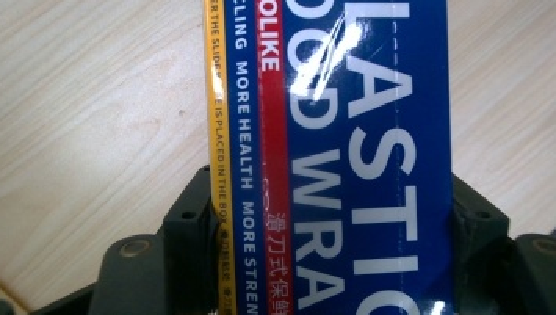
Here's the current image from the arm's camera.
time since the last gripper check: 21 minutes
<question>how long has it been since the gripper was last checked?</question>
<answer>it's been 21 minutes since the last gripper check.</answer>
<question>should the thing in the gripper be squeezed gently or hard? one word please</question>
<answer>gently</answer>
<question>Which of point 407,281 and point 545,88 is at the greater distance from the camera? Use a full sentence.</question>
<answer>Of point 407,281 and point 545,88, the one farther from the camera is point 545,88.</answer>
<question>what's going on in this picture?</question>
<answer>a dark gripper is around a mostly blue printed box with a red stripe and a yellow edge, over a light wood-look surface.</answer>
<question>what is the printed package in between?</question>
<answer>the dark gripper fingers</answer>
